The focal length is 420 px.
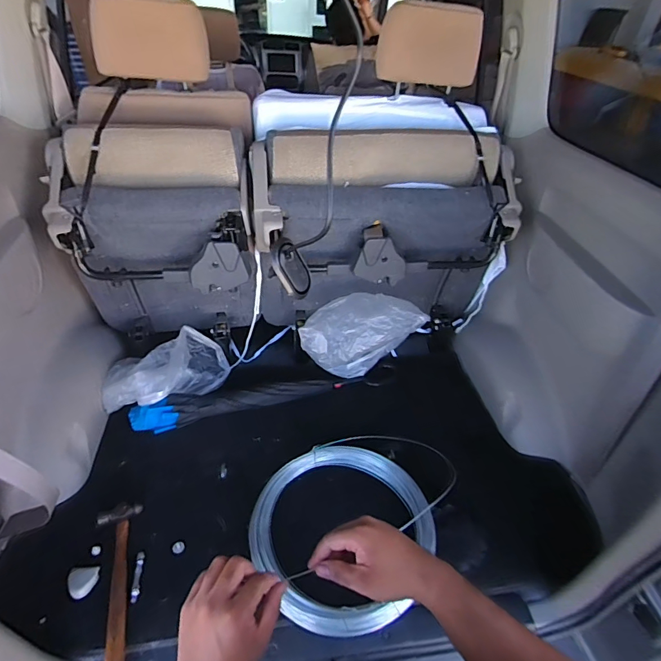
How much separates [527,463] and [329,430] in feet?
1.919

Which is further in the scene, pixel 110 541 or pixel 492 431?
pixel 492 431

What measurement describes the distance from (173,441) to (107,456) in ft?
0.544

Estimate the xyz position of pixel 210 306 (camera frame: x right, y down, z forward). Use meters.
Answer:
(-0.392, -0.078, 1.379)

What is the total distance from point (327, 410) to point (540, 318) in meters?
0.659

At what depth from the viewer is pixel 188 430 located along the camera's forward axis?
1217mm

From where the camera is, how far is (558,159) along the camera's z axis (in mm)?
1114

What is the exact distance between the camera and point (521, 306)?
4.129 feet

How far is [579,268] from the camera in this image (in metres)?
1.024

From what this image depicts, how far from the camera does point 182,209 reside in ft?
3.416

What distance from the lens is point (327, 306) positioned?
1.273 meters

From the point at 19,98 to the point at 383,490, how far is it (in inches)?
53.70

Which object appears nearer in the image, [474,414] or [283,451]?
[283,451]

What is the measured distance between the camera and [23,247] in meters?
1.007

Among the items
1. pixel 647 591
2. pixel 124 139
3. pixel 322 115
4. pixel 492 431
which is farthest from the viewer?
pixel 492 431

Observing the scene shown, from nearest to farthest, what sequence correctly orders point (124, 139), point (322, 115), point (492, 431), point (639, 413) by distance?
point (639, 413)
point (124, 139)
point (322, 115)
point (492, 431)

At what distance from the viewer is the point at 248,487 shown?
1.079 m

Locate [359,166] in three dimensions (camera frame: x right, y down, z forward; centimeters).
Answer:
(7.9, -44.6, 114.2)

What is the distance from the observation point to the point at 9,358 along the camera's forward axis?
92.8 centimetres

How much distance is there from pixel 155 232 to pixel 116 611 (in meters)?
0.844

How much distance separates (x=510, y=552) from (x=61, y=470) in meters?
1.201

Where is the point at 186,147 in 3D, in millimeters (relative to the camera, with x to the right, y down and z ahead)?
(-360, -459, 1053)

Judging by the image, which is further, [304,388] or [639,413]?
[304,388]
